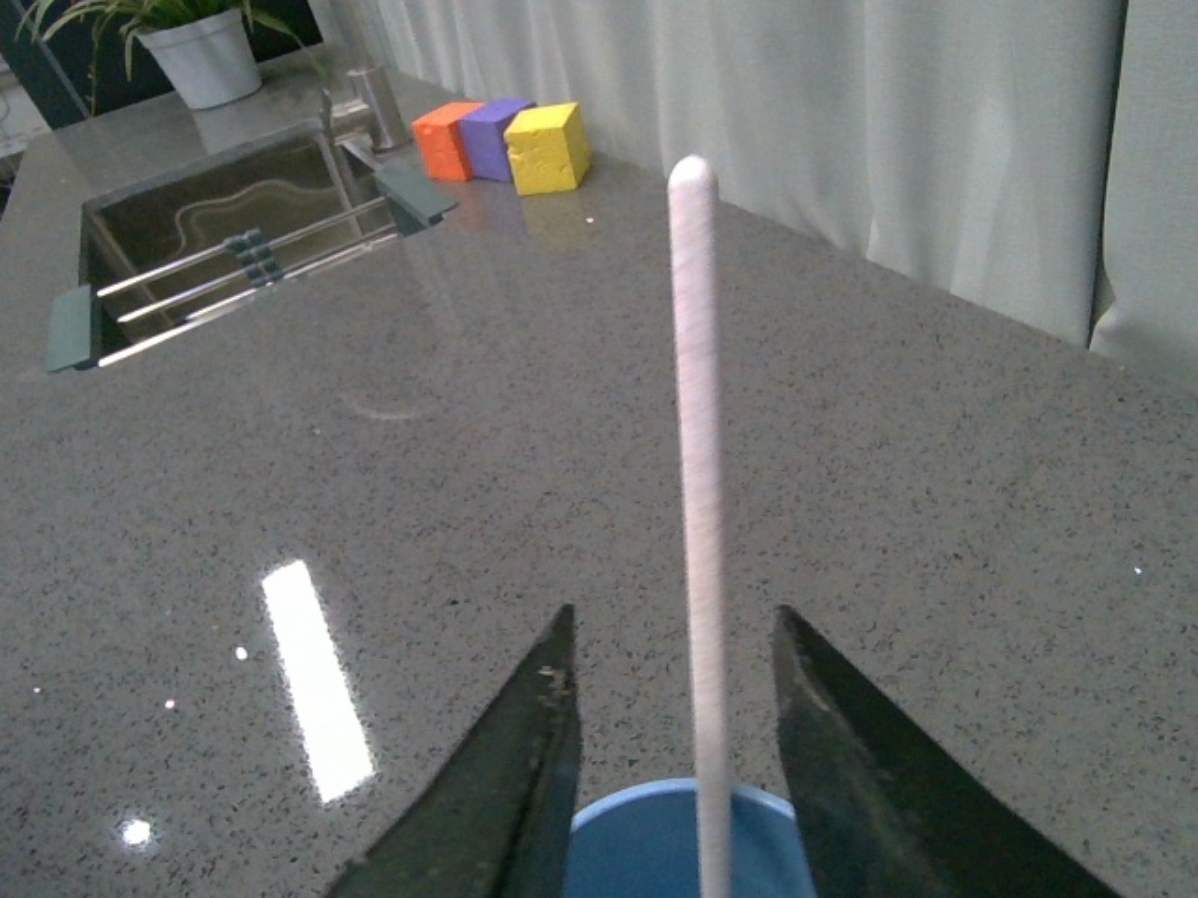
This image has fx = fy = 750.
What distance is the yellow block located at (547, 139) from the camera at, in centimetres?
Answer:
69.3
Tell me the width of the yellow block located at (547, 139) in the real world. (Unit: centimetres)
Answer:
7.6
